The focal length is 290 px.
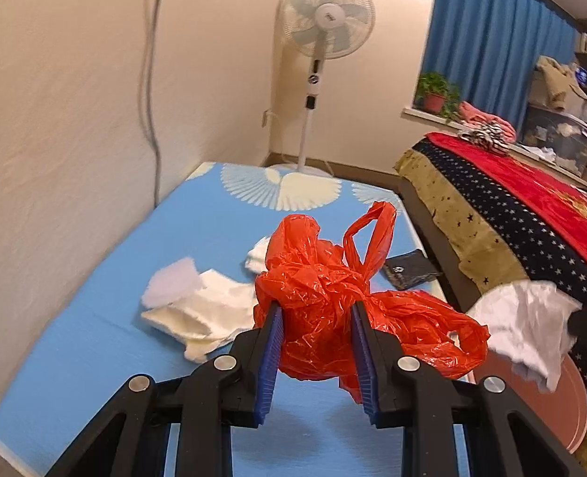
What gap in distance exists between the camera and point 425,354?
12.2cm

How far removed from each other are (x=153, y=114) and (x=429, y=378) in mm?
482

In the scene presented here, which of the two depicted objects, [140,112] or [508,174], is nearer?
[140,112]

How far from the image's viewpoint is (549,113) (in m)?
1.485

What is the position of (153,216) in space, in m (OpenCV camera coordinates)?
(-0.233, -0.036, 0.440)

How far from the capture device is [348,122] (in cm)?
154.9

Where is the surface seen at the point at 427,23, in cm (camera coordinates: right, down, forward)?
(73.3, -123.9, 117.5)

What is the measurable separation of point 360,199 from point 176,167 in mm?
382

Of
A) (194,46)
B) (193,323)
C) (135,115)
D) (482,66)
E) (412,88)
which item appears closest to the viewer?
(193,323)

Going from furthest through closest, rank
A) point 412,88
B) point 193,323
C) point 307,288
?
point 412,88 > point 193,323 > point 307,288

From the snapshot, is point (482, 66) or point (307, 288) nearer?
point (307, 288)

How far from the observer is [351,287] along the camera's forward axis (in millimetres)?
123

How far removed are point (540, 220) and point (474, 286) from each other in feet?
0.789

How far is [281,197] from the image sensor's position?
0.571 m

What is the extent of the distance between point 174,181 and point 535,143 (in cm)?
269.8

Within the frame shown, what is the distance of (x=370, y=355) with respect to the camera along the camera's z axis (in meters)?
0.083

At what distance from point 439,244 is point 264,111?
988mm

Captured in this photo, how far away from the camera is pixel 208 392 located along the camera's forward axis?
6.6cm

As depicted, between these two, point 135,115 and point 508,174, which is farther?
point 508,174

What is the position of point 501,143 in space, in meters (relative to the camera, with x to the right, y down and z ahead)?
(0.806, -0.377, 0.868)

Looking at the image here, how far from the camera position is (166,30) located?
0.332 m

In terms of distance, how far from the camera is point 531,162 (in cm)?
148.5

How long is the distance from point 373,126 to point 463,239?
1.089 meters
